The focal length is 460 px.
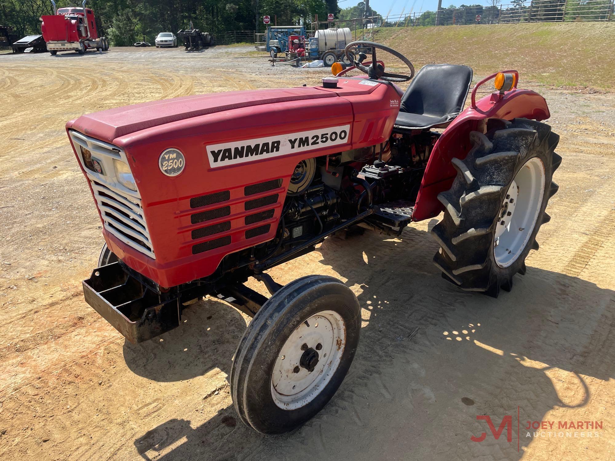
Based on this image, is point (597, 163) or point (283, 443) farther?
point (597, 163)

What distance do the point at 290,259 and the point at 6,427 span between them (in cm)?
184

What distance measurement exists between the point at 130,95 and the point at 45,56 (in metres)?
15.8

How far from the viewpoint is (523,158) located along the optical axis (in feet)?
10.6

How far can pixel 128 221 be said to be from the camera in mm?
2363

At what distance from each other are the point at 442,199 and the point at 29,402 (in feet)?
9.31

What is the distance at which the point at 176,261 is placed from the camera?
7.63ft

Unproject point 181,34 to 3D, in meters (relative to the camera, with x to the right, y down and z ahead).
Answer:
(-7.82, -12.14, 28.41)

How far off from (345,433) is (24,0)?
51834mm

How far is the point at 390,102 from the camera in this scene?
3141 millimetres

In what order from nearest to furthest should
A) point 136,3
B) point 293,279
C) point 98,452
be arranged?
point 98,452 < point 293,279 < point 136,3

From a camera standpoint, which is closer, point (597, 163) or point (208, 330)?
point (208, 330)

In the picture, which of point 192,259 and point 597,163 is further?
point 597,163

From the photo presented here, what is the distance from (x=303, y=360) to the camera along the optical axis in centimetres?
245

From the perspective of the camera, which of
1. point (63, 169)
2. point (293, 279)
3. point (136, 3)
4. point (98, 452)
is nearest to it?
point (98, 452)

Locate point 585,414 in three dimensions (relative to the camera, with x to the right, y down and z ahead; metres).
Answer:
(1.56, 1.03, 2.57)

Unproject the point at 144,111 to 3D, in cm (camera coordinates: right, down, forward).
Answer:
(-84, -62, 236)

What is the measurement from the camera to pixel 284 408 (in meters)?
2.41

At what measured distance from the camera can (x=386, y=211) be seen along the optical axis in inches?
140

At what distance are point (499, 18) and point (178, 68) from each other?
2503 cm

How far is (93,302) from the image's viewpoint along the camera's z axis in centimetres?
259

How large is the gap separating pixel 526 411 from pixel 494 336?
26.7 inches

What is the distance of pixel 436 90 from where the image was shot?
4.23 m
